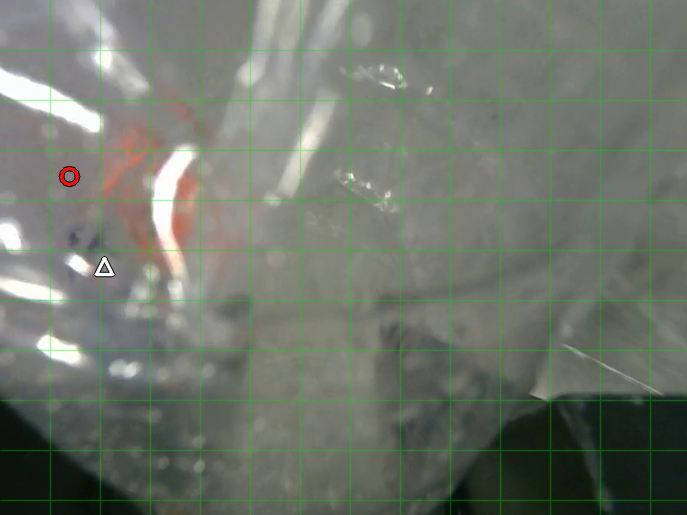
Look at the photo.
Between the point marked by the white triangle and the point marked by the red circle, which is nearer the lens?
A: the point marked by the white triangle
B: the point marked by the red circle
A
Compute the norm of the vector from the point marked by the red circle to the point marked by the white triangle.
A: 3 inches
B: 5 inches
A
